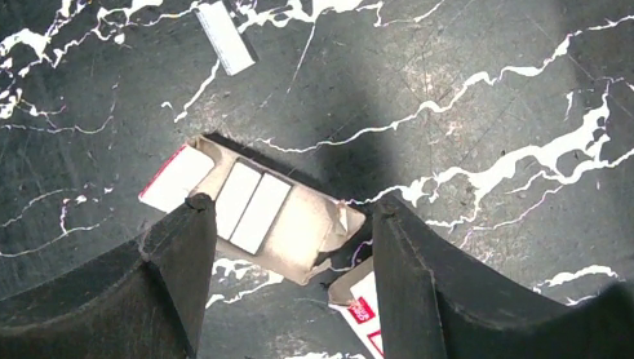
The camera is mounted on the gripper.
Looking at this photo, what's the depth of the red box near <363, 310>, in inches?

8.7 in

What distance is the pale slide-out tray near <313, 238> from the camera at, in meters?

0.240 m

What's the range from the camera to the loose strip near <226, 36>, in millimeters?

235 mm

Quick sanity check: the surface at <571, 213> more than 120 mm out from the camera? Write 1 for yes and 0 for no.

1

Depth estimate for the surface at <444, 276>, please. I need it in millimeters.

88 mm

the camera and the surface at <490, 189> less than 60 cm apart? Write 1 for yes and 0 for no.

1

